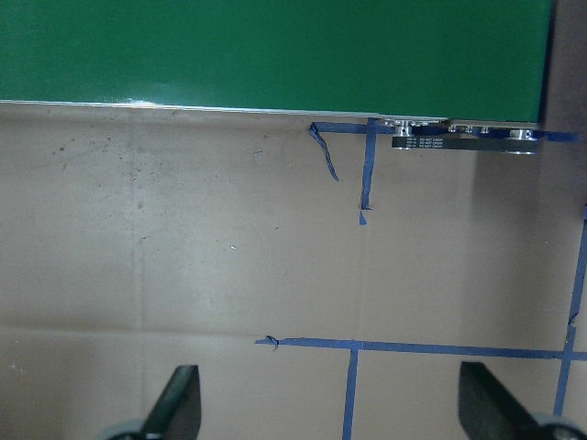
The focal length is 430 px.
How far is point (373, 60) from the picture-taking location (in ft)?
1.20

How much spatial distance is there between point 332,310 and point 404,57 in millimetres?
270

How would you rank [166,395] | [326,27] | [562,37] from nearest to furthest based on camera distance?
[166,395]
[326,27]
[562,37]

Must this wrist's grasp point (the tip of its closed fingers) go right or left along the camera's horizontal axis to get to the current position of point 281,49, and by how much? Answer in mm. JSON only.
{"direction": "left", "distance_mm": 24}

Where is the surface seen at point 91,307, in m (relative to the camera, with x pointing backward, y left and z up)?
(-0.483, 0.232, -0.099)

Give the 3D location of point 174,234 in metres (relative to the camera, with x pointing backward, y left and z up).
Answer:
(-0.468, 0.132, -0.015)

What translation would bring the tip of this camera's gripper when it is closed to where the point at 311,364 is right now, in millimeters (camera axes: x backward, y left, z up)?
(-327, -6, -107)

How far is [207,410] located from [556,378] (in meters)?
0.40

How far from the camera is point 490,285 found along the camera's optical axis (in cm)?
46.7

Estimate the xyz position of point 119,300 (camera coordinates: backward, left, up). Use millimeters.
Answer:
(-481, 198, -90)

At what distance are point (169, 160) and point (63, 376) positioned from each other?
0.936 ft

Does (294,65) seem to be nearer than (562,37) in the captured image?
Yes

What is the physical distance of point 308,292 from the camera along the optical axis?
0.47 meters

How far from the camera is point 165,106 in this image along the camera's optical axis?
14.77 inches

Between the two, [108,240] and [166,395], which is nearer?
[166,395]

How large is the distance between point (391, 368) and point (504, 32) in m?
0.36

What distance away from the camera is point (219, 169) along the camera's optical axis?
45.5 cm

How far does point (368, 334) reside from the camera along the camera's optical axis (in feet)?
1.57

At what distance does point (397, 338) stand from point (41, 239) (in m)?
0.41

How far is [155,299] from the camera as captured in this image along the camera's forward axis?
0.48m

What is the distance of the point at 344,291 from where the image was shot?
0.47 m

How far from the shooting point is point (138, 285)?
47.8cm

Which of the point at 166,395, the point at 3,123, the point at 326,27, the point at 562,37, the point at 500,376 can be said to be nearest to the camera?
the point at 166,395

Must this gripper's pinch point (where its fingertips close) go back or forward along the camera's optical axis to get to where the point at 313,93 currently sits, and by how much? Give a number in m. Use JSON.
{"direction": "forward", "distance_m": 0.211}

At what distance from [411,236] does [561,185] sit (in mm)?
165

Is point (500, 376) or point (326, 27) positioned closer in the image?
point (326, 27)

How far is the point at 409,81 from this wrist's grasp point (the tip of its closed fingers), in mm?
286
